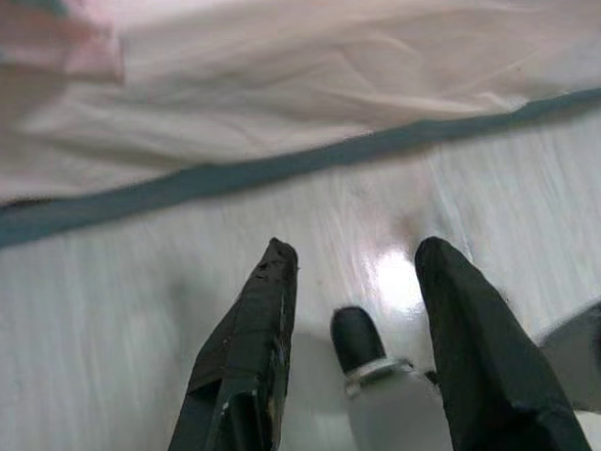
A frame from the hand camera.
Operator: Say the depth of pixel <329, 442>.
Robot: 60.8cm
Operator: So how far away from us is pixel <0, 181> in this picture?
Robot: 42.2cm
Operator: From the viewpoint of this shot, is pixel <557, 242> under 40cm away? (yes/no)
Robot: No
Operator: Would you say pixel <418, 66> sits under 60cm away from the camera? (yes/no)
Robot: Yes
